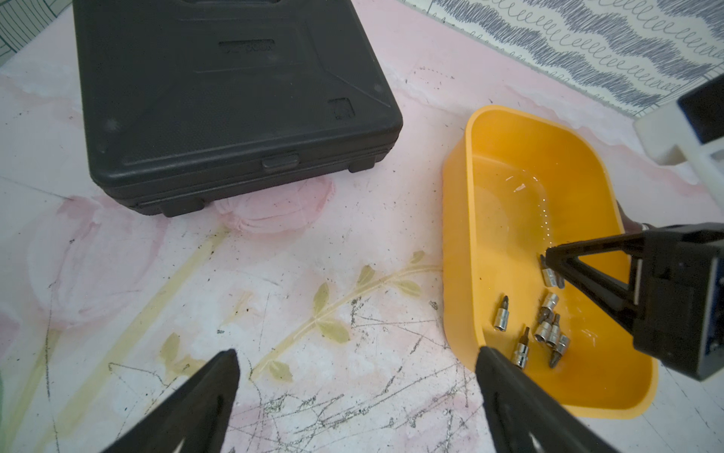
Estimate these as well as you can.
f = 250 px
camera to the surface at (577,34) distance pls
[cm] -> 38.3 cm
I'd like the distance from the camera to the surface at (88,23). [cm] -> 18.2 cm
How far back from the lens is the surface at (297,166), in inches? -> 8.3 in
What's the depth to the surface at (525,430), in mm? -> 76 mm
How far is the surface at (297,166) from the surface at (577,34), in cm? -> 47.4 cm
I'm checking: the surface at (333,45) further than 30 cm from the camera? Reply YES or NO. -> NO
